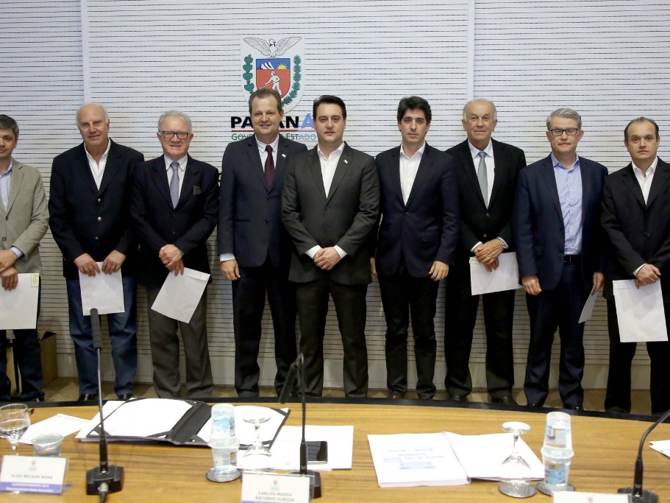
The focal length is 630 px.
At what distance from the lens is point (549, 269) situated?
387cm

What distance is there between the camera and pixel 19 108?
471cm

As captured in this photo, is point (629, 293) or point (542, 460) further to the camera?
point (629, 293)

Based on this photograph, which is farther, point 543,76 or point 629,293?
point 543,76

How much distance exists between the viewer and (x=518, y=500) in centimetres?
157

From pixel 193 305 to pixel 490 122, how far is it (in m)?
2.23

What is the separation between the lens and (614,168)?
14.8 ft

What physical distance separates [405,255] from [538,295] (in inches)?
34.8

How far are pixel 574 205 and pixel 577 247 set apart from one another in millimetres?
260

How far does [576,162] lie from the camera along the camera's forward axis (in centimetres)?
393

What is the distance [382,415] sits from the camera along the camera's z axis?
82.2 inches

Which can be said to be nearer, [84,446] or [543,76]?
[84,446]

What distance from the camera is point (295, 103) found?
4.52m

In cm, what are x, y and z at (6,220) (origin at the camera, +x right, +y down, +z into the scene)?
(-210, -20, 400)

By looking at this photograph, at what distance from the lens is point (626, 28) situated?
439 centimetres

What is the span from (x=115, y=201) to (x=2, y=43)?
1737mm

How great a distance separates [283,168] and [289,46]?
107 cm

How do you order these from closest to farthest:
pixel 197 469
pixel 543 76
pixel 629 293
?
pixel 197 469, pixel 629 293, pixel 543 76

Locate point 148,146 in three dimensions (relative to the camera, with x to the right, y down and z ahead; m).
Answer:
(-1.38, -0.78, 4.64)

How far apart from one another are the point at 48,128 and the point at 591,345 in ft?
14.2

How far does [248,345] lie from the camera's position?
4.15 m

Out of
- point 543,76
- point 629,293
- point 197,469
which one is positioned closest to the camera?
point 197,469

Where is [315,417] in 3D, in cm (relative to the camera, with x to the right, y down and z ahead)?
(-6, 54, 207)
